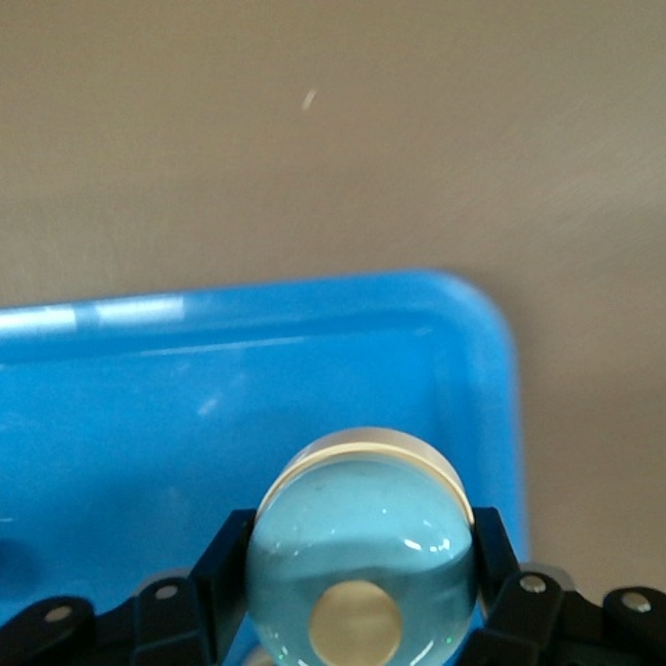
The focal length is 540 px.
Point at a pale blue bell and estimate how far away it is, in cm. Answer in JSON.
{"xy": [369, 527], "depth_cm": 12.4}
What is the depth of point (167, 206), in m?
0.219
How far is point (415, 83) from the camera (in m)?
0.212
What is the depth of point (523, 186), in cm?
21.7
